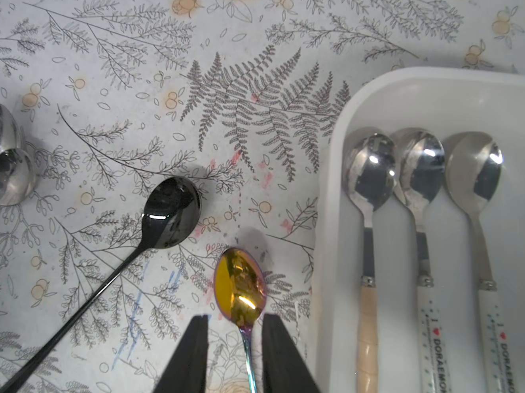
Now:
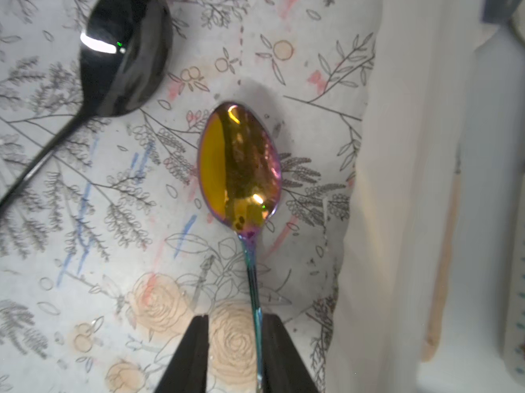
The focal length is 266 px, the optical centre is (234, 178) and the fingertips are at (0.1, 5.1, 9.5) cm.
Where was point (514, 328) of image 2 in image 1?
out of view
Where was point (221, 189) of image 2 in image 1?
[228, 299]
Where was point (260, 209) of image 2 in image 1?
[253, 312]
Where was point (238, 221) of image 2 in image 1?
[239, 319]
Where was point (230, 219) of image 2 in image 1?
[234, 318]
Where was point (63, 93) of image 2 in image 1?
[128, 232]
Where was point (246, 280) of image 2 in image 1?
[245, 363]
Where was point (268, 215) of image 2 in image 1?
[259, 315]
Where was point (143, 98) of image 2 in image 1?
[181, 240]
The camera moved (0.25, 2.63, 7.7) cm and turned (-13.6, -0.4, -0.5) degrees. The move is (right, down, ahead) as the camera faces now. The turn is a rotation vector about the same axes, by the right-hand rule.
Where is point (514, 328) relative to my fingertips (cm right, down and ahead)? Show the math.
Match in image 1: out of view, so can't triangulate
Depth by eye ≈ 11.1 cm
Right of the camera ≈ 11.7 cm
Down from the camera ≈ 5.9 cm
From the fingertips = (right, down, depth) - fingertips = (11.7, 5.9, 11.1) - (0.1, 5.1, 9.5) = (11.6, 0.8, 1.6) cm
Would closing now pinch that exact spot? no
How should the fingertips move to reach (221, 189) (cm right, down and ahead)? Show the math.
Match in image 1: (228, 299)
Lens distortion: small, but non-square pixels can throw off triangulation
Depth by eye ≈ 10.5 cm
Right of the camera = (x - centre x) * depth / focal length = (221 - 234) * 10.5 / 266 = -0.5 cm
Down from the camera = (y - centre y) * depth / focal length = (189 - 178) * 10.5 / 266 = 0.4 cm
From the fingertips = (right, down, depth) - fingertips = (-0.5, 0.4, 10.5) - (0.1, 5.1, 9.5) = (-0.6, -4.7, 1.0) cm
Would closing now pinch that exact spot? no
